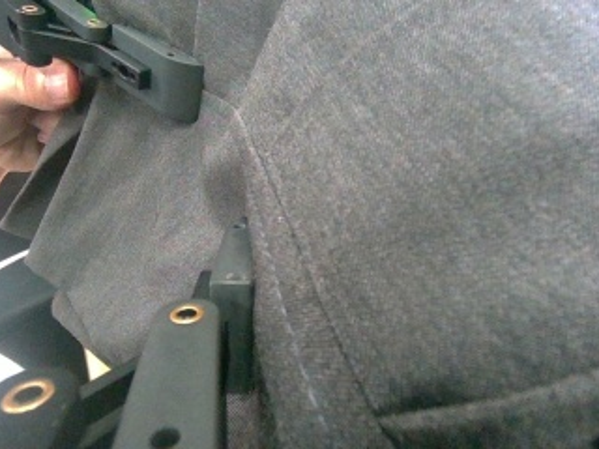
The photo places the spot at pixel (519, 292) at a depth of 2.4 inches.
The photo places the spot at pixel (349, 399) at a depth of 2.8 inches.
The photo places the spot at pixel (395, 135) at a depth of 3.1 inches.
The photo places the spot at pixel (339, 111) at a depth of 3.4 inches.
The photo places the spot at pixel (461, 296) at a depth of 2.6 inches.
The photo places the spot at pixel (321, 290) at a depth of 3.1 inches.
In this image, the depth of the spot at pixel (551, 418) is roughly 2.3 inches.
